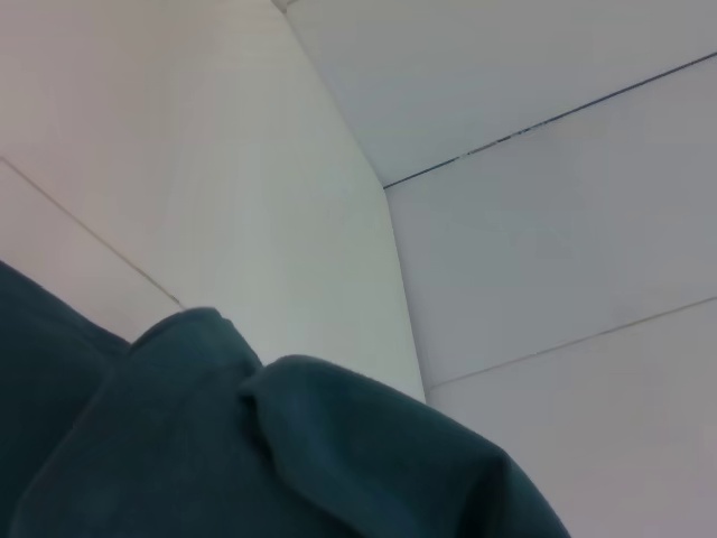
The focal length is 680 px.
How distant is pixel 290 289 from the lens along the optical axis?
0.60 meters

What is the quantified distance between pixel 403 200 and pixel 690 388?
0.52 m

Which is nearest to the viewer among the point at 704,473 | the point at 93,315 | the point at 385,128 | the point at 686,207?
the point at 93,315

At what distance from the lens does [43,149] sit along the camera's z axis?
0.34m

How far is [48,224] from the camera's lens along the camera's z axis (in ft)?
1.07

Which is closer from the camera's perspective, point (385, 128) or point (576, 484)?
point (576, 484)

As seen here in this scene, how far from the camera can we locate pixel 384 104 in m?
1.03

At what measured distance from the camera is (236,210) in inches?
21.53

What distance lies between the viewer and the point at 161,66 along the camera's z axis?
1.659 ft

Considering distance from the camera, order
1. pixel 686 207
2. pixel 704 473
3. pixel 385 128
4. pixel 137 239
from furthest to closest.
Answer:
pixel 385 128 → pixel 686 207 → pixel 704 473 → pixel 137 239

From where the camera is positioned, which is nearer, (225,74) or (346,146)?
(225,74)

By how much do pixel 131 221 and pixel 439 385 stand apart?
2.122 ft

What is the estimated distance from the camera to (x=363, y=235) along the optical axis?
918 mm

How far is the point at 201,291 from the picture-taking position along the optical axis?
1.459ft

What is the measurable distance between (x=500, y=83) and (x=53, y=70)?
0.77 metres

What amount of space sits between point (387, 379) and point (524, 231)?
0.36m

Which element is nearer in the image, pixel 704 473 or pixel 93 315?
pixel 93 315

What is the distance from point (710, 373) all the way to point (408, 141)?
0.54 m

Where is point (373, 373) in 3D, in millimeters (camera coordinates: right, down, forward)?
(25, 111, 754)

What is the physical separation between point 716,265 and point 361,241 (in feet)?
1.49

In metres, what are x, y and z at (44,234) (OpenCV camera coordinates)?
(-0.143, -0.018, 0.322)

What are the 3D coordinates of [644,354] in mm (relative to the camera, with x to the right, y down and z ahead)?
(368, 102, 865)

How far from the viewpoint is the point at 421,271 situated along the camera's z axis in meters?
1.07
